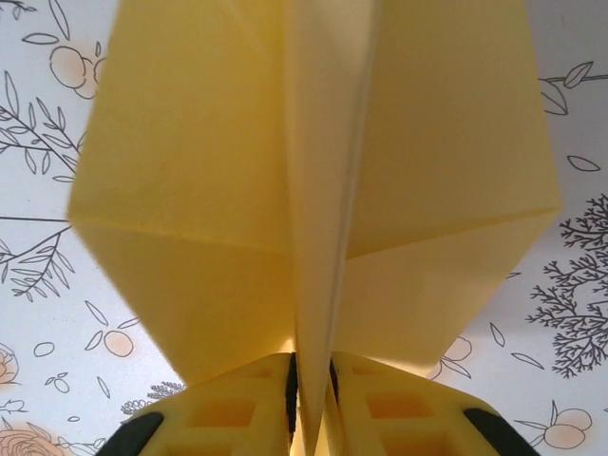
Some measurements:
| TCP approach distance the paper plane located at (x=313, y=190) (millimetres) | 11 |
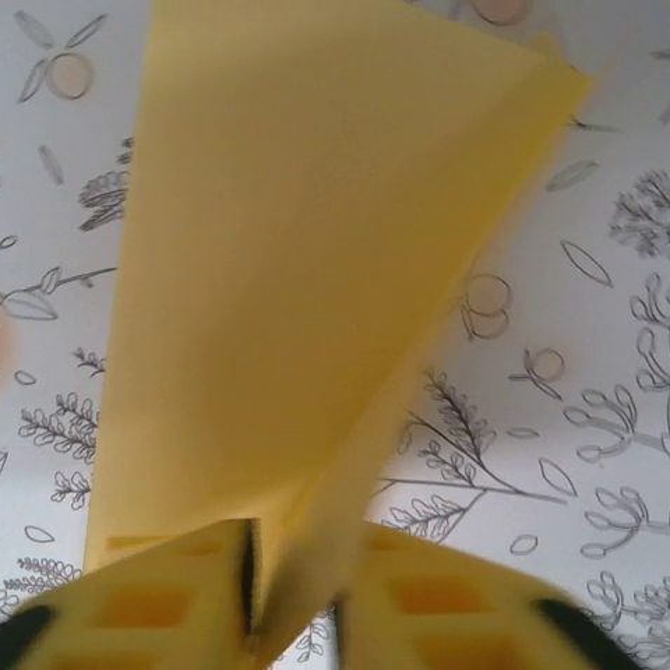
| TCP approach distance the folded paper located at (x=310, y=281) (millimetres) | 39 |
